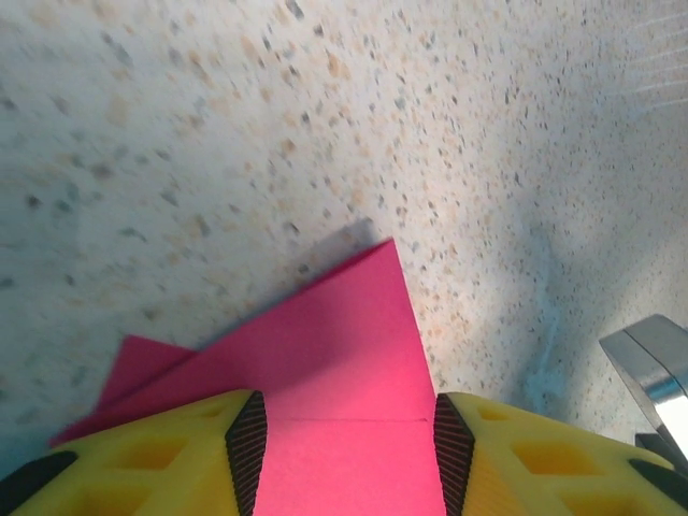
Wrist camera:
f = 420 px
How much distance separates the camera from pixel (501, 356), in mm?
171 millimetres
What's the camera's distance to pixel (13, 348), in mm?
68 millimetres
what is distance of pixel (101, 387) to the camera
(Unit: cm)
7.7 centimetres
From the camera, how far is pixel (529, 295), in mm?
184 millimetres
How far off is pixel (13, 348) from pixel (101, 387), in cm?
1.6 centimetres
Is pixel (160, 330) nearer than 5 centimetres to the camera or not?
no
